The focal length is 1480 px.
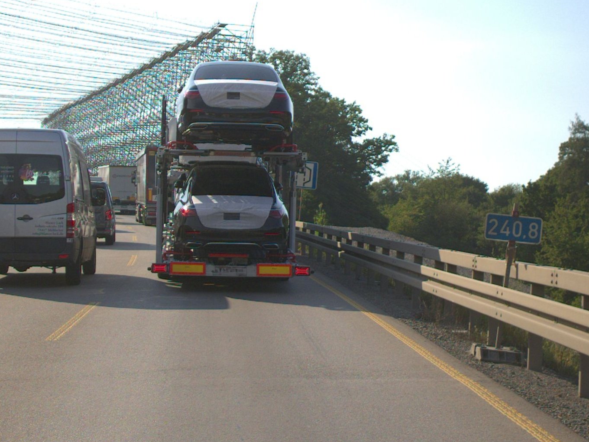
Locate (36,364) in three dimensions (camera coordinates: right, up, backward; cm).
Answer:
(-230, -127, -1322)

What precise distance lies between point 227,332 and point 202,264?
6658mm

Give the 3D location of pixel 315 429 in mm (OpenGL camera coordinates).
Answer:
(135, -1337, -9613)

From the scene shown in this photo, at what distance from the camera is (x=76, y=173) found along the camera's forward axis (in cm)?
2392

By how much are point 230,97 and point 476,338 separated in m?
7.87

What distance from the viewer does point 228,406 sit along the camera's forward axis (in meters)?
10.8

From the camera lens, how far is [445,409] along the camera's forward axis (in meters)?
10.6

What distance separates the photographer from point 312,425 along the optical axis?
9.84 m

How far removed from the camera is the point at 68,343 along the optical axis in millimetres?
15080

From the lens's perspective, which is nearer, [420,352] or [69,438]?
[69,438]

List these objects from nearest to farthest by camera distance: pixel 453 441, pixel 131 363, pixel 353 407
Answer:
pixel 453 441, pixel 353 407, pixel 131 363

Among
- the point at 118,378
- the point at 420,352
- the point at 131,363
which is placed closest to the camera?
the point at 118,378

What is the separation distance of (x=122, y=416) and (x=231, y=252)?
14.7 metres

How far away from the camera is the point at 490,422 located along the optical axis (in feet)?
32.9

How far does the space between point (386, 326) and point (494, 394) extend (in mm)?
6375

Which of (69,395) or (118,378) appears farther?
(118,378)

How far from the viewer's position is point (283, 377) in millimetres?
12476

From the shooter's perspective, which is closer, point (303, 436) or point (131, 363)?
point (303, 436)

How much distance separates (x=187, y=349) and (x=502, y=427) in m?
5.37

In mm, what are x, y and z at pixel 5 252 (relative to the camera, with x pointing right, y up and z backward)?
(-4635, -499, -23747)

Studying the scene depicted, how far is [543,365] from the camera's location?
44.6ft

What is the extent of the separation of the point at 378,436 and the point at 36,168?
1539cm

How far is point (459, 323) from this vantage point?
18503mm
